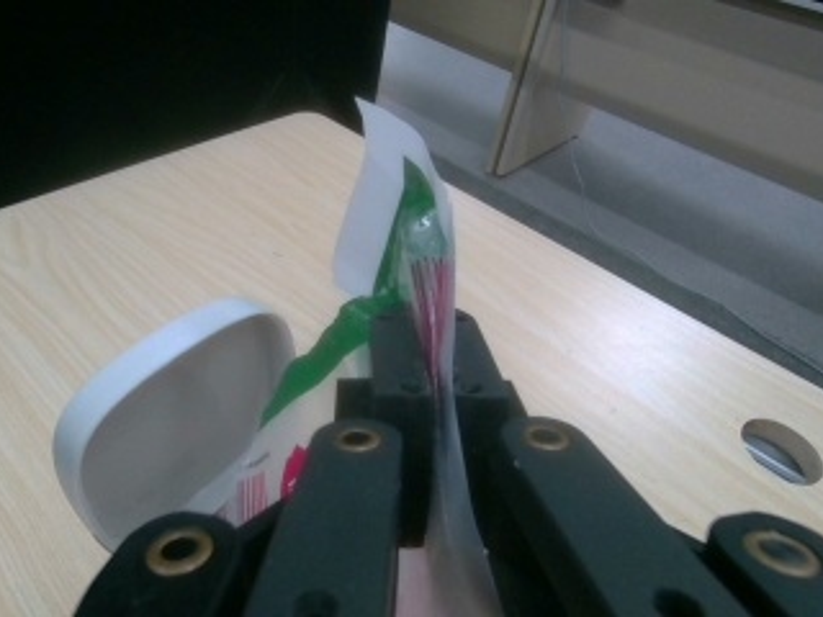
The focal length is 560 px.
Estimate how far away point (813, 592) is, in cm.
4.9
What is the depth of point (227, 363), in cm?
16.2
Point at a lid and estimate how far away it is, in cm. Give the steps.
Location: (158, 422)
Edge pixels: (70, 498), (281, 321)
Span in the image = sqrt((281 - 70)^2 + (498 - 321)^2) = 275 px
True span ≈ 7.1 cm
Distance = focal length * true span / span in the image = 560 * 7.1 / 275 = 14.5 cm
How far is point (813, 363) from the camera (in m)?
1.413
